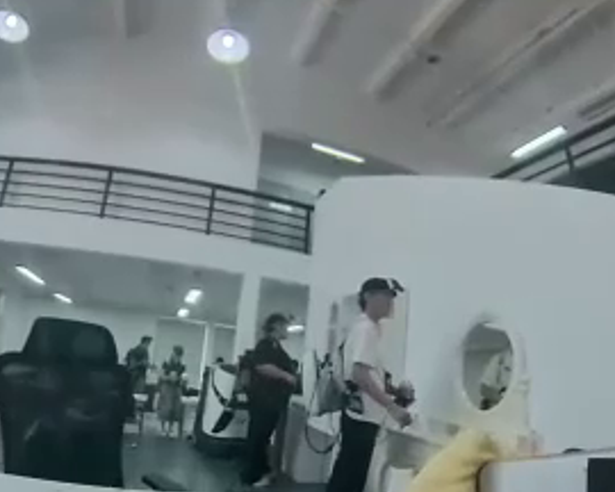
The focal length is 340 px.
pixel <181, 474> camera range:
8.0 feet.
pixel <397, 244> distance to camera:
10.9 feet.
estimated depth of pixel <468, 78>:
18.9 feet.
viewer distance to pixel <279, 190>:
19.9 feet.
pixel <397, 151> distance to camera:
20.4 feet.
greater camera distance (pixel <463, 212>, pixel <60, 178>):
Pixel <60, 178>.
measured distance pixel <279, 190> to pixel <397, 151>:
7.0 feet.
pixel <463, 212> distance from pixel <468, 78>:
14.0 feet.
